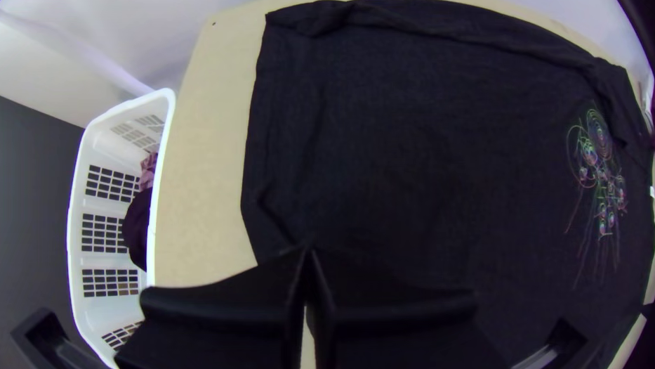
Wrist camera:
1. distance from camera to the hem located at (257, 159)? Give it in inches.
9.0 inches from the camera.
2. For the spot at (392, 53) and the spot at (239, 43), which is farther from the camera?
The spot at (239, 43) is further away.
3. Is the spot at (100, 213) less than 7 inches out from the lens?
Nope
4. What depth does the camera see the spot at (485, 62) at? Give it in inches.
About 7.8 inches.
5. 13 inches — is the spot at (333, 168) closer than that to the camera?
Yep
